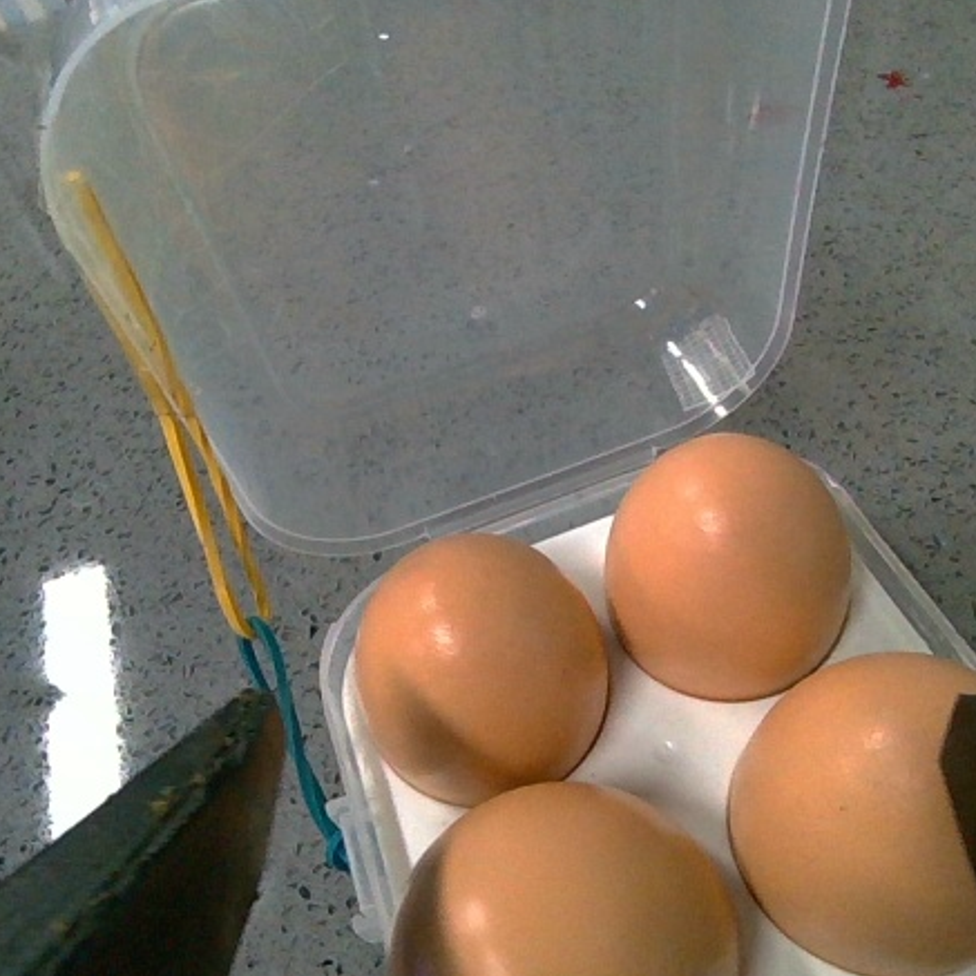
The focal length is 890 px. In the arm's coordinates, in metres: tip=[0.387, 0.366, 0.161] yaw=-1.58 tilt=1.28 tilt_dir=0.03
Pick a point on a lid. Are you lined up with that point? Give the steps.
Lid: pixel (394, 347)
Going straight down, the gripper lands at: (604, 784)
Gap right in the image ≈ -0.050 m
Gap up in the image ≈ 0.146 m
Image right, in the arm's axes = (cos(yaw), sin(yaw)) = (cos(-1.58), sin(-1.58)) = (-0.009, -1.000)
Image up, in the arm's axes = (-sin(yaw), cos(yaw)) = (1.000, -0.009)
Move = gap right × image right + gap up × image up = -0.050 × (-0.009, -1.000) + 0.146 × (1.000, -0.009) = (0.146, 0.049) m
Target = tip + move = (0.387, 0.366) + (0.146, 0.049) = (0.533, 0.415) m
Length of the move = √(0.146² + 0.049²) = 0.154 m
Lined up (within 0.02 m)? 0.154 ≥ 0.02, so no
